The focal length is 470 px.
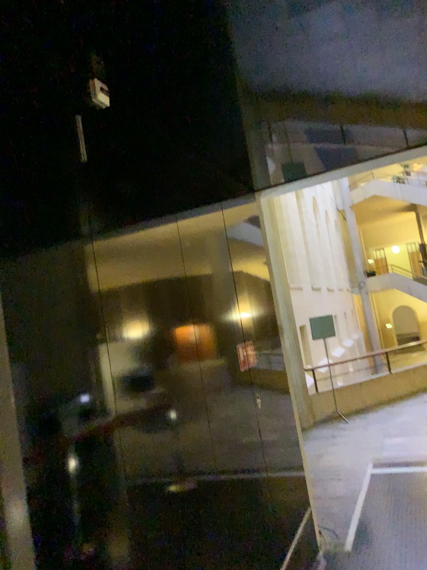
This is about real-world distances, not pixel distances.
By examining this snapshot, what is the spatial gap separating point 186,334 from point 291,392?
2052 millimetres

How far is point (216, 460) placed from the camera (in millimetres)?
2230

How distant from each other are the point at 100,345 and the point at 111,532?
0.58 metres

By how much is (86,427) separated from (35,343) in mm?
326

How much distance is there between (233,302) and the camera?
9.94 ft

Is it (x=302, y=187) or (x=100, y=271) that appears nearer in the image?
(x=100, y=271)

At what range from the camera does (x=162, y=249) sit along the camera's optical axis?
6.97 ft

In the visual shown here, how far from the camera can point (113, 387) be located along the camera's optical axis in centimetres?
161

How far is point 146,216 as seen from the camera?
2059 mm

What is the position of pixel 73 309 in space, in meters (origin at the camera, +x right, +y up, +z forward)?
(-0.43, -0.10, 1.47)

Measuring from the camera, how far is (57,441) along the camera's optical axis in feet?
4.23

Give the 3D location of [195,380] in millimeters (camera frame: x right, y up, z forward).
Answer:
(-76, -461, 2135)

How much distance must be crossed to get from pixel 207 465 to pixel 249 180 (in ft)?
8.01

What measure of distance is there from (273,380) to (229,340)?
818 mm

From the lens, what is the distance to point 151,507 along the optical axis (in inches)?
66.1

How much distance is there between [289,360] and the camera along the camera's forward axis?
12.6 feet

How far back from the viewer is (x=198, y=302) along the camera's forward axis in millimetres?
2420

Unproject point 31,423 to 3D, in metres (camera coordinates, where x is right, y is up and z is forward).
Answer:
(-0.46, -0.37, 1.20)

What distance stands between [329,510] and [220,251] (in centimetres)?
309
